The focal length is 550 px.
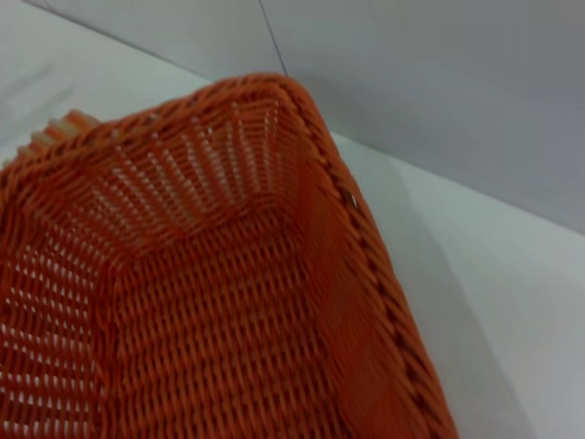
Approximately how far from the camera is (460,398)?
285mm

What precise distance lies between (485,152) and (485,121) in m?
0.026

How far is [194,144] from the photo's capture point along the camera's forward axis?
0.338 meters

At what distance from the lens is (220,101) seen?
1.054 feet

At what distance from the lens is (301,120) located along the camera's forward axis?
304 millimetres

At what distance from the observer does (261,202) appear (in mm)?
383

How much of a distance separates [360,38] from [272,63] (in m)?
0.101

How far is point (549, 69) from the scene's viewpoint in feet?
0.804

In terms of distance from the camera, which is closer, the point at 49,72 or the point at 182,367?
the point at 182,367

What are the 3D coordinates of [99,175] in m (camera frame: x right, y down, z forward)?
(-0.121, -0.028, 0.337)

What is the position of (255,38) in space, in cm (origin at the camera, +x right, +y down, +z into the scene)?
(-3.0, -12.7, 38.8)

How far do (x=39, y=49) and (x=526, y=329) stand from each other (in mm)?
565

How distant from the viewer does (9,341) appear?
296 mm

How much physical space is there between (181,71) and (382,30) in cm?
27.1

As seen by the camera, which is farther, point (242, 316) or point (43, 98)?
point (43, 98)

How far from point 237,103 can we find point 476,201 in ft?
0.526

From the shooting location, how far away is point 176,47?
48.8cm

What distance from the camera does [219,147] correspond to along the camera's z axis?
1.129ft

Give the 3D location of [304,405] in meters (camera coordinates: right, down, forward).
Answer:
(0.003, 0.100, 0.300)

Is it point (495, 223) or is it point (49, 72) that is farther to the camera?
point (49, 72)

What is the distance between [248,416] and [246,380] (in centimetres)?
2.0
